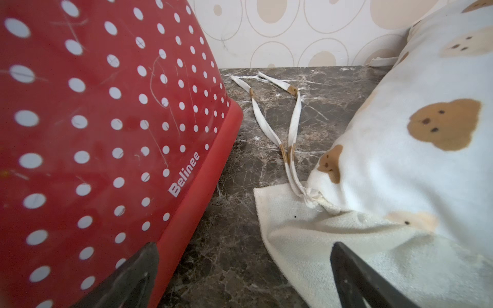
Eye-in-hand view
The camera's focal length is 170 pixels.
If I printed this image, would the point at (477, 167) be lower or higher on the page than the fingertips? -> In the image, the point at (477, 167) appears higher than the fingertips.
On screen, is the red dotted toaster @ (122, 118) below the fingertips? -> No.
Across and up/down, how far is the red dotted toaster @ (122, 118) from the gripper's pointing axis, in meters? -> It's 0.074 m left and 0.059 m up.
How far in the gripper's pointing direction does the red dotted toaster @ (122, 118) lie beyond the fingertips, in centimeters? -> The red dotted toaster @ (122, 118): 4.0 cm.
